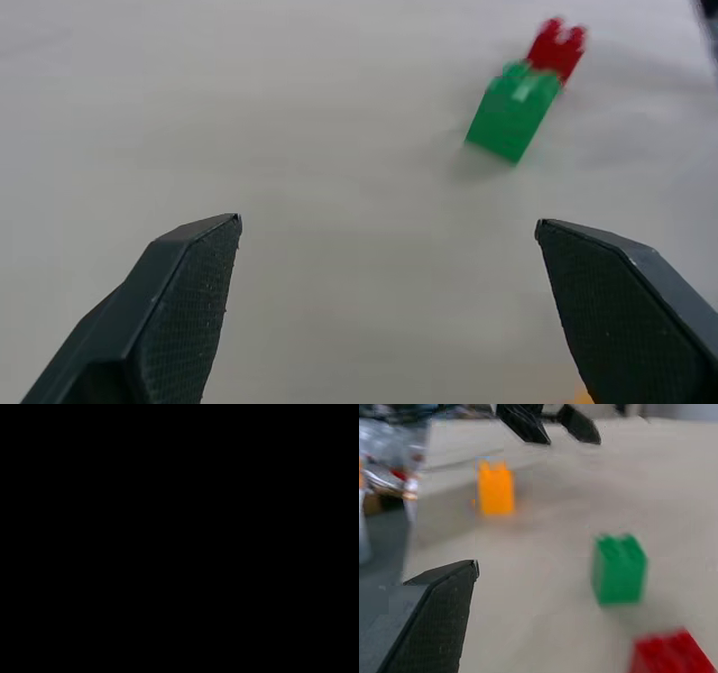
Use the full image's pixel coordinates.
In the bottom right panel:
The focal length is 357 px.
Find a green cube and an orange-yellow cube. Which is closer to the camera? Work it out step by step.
Green cube: at (619, 568), depth ≈ 23.6 cm
Orange-yellow cube: at (496, 489), depth ≈ 33.8 cm
Depths: 23.6 < 33.8
Answer: green cube
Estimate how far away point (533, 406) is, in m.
0.377
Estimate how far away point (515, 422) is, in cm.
35.6
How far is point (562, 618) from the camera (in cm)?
23.8
